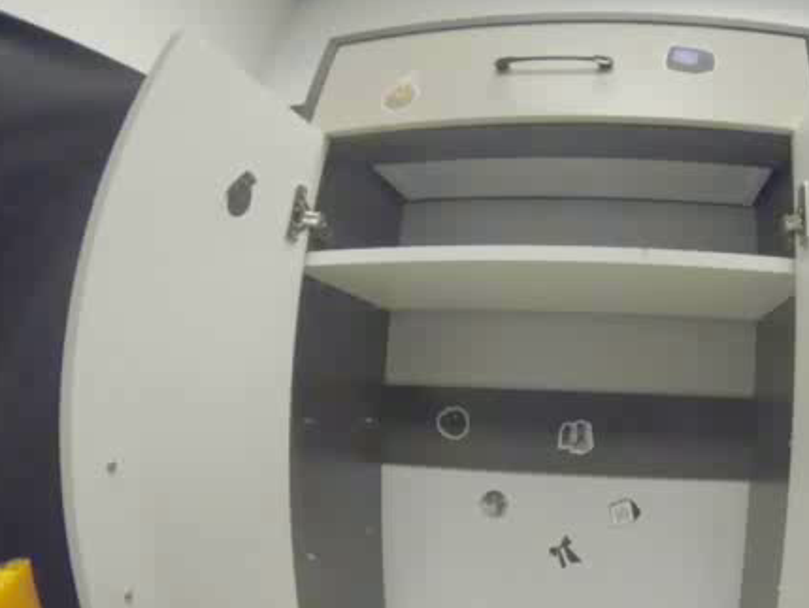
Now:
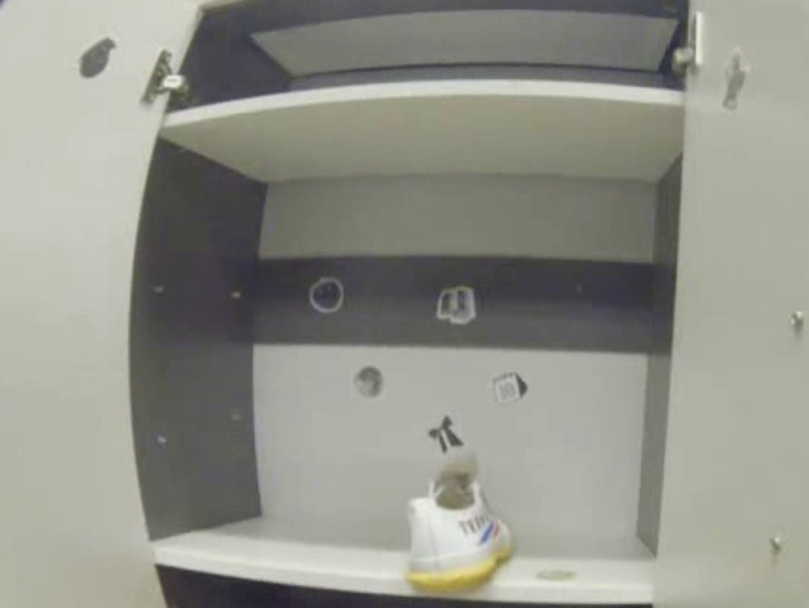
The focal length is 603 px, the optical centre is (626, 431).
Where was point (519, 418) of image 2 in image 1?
[633, 539]
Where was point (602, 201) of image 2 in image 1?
[707, 339]
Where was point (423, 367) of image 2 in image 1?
[544, 492]
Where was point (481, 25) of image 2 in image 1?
[591, 169]
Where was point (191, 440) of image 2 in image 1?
[332, 555]
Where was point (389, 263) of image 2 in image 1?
[512, 392]
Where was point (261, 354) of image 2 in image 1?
[389, 473]
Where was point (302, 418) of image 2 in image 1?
[430, 533]
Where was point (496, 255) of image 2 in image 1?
[611, 390]
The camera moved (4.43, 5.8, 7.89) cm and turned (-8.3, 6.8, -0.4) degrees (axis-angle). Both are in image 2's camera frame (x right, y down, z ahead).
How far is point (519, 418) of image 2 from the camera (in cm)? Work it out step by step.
Match in image 1: (633, 539)
Lens distortion: too large to triangulate
Depth ≈ 70.3 cm
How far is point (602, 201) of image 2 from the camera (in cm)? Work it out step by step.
Match in image 1: (707, 339)
Lens distortion: too large to triangulate
Depth ≈ 66.3 cm
